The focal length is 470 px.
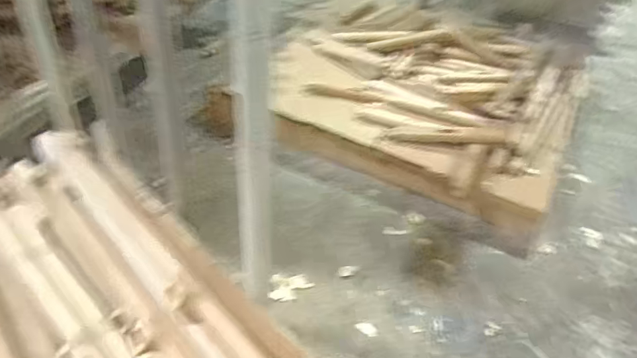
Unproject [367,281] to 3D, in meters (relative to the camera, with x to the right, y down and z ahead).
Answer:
(0.106, 0.223, 1.016)

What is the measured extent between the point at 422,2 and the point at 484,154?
1.127m

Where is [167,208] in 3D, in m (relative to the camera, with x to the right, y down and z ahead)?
(-0.201, 0.039, 0.624)

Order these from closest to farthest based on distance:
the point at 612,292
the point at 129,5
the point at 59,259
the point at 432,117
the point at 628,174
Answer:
the point at 59,259 → the point at 129,5 → the point at 612,292 → the point at 432,117 → the point at 628,174

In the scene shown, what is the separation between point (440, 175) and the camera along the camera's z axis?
114.5 centimetres

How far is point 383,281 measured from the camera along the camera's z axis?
40.42 inches

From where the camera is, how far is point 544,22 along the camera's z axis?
1.915 meters

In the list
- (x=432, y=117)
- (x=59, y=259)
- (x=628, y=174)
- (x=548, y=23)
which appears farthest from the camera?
(x=548, y=23)

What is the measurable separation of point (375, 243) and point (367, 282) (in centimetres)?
13.0

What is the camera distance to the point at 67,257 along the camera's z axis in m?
0.701

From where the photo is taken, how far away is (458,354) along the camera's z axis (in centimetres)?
90.5

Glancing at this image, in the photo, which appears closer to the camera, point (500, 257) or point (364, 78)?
point (500, 257)

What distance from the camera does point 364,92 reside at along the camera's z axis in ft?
4.342

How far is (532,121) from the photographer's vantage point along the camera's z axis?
1.278 m

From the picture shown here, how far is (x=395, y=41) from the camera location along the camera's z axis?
1486 mm

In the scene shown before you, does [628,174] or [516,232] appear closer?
[516,232]

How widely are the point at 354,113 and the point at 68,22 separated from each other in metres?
0.737

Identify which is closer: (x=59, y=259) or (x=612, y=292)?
(x=59, y=259)

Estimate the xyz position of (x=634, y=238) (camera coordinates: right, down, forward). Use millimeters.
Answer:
(810, 152, 1197)

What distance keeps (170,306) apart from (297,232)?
1.759 feet

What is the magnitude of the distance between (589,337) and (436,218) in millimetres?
411

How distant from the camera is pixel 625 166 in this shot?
1455 mm

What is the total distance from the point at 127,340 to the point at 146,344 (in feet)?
0.095
